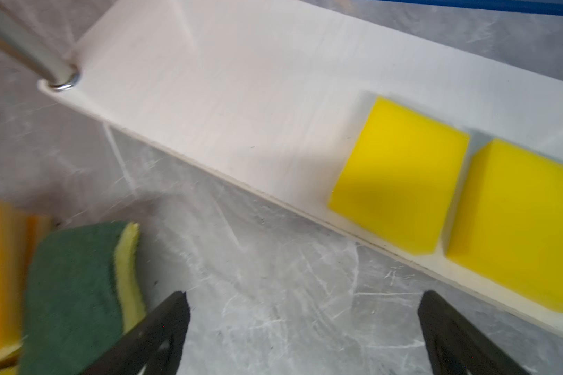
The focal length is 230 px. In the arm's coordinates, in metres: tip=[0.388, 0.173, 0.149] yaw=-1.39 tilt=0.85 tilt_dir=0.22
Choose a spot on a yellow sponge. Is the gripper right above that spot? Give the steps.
Yellow sponge: pixel (392, 193)
Going straight down, the gripper lands at: (311, 285)
Gap right in the image ~ 0.054 m
Gap up in the image ~ 0.055 m
Image right, in the arm's axes = (cos(yaw), sin(yaw)) = (cos(-1.39), sin(-1.39)) = (0.180, -0.984)
Image up, in the arm's axes = (-sin(yaw), cos(yaw)) = (0.984, 0.180)
Move = gap right * image right + gap up * image up = 0.054 * (0.180, -0.984) + 0.055 * (0.984, 0.180) = (0.064, -0.043) m
Target = tip + move = (0.388, 0.173) + (0.064, -0.043) = (0.452, 0.130) m
Distance to move = sqrt(0.064**2 + (-0.043)**2) = 0.077 m
Lined up (within 0.02 m)? 0.077 >= 0.02, so no
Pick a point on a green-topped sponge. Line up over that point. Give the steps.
Green-topped sponge: pixel (82, 300)
Going straight down, the gripper lands at: (311, 285)
Gap right in the image ~ -0.167 m
Gap up in the image ~ -0.006 m
Image right, in the arm's axes = (cos(yaw), sin(yaw)) = (cos(-1.39), sin(-1.39)) = (0.180, -0.984)
Image up, in the arm's axes = (-sin(yaw), cos(yaw)) = (0.984, 0.180)
Move = gap right * image right + gap up * image up = -0.167 * (0.180, -0.984) + (-0.006) * (0.984, 0.180) = (-0.036, 0.163) m
Target = tip + move = (0.388, 0.173) + (-0.036, 0.163) = (0.352, 0.336) m
Distance to move = sqrt((-0.036)**2 + 0.163**2) = 0.167 m
Lined up before moving (within 0.02 m)? 0.167 >= 0.02, so no
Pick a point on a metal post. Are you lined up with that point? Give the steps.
Metal post: pixel (41, 61)
Going straight down, the gripper lands at: (311, 285)
Gap right in the image ~ -0.227 m
Gap up in the image ~ 0.167 m
Image right, in the arm's axes = (cos(yaw), sin(yaw)) = (cos(-1.39), sin(-1.39)) = (0.180, -0.984)
Image up, in the arm's axes = (-sin(yaw), cos(yaw)) = (0.984, 0.180)
Move = gap right * image right + gap up * image up = -0.227 * (0.180, -0.984) + 0.167 * (0.984, 0.180) = (0.123, 0.253) m
Target = tip + move = (0.388, 0.173) + (0.123, 0.253) = (0.511, 0.426) m
Distance to move = sqrt(0.123**2 + 0.253**2) = 0.281 m
Lined up (within 0.02 m)? 0.281 >= 0.02, so no
